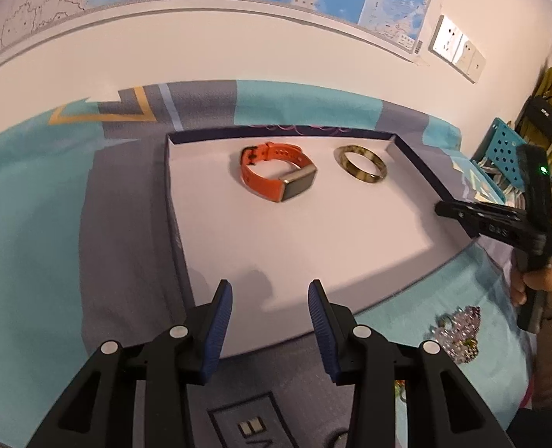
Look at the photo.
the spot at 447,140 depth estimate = 19 inches.
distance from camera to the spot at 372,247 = 8 inches.
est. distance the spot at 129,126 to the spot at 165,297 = 9 inches.
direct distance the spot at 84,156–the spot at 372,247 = 12 inches.
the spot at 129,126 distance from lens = 9 inches.
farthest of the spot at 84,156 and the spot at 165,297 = The spot at 84,156.
